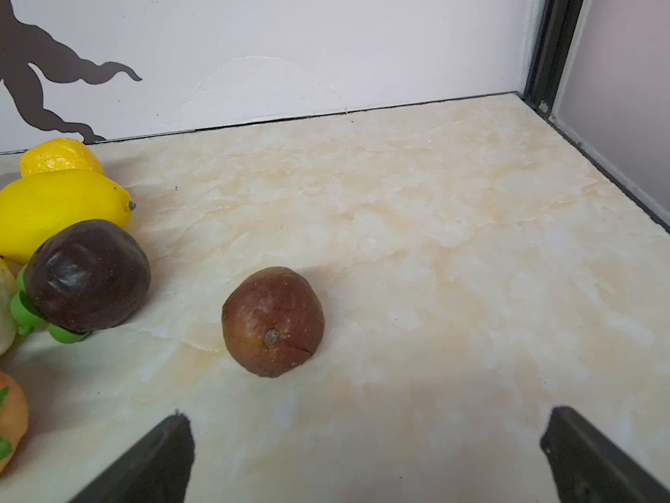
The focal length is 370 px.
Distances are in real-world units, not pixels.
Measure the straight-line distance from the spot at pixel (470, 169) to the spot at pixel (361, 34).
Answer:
around 21.1 cm
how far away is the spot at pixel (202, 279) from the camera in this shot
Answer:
around 27.0 cm
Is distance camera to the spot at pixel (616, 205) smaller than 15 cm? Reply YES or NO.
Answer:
NO
